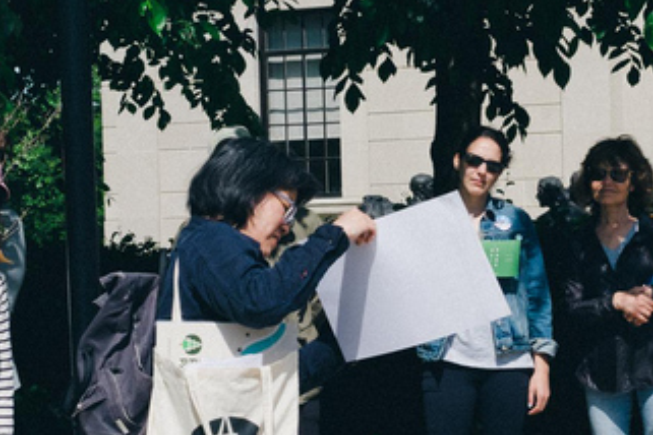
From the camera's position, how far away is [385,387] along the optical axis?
23.6 ft

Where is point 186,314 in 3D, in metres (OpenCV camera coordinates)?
(-0.34, 0.24, 3.89)

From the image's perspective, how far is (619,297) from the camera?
247 inches

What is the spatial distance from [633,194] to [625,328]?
23.1 inches

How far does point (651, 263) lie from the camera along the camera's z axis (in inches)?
254

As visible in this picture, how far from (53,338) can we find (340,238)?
3489mm

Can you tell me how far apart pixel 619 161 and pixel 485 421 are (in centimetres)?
120

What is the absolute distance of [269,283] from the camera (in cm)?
375

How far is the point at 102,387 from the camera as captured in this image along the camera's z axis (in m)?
3.91

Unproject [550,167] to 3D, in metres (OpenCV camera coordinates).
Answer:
(2.62, -0.59, 18.26)

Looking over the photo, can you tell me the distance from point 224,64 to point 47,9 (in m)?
1.32

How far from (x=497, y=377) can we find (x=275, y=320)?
2675mm

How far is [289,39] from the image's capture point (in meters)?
20.6

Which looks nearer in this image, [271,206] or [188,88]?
[271,206]

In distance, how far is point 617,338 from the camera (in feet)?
20.6

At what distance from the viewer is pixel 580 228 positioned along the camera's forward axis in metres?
6.67

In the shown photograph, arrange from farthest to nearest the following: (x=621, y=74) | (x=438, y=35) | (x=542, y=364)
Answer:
(x=621, y=74) > (x=438, y=35) > (x=542, y=364)

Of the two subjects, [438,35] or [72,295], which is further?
[438,35]

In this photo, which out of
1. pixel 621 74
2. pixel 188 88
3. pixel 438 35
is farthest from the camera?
pixel 621 74

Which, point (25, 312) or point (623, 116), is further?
point (623, 116)

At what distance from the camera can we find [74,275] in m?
4.32

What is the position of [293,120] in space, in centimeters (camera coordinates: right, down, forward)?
(-42, -126, 2070)

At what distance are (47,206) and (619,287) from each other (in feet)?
8.97
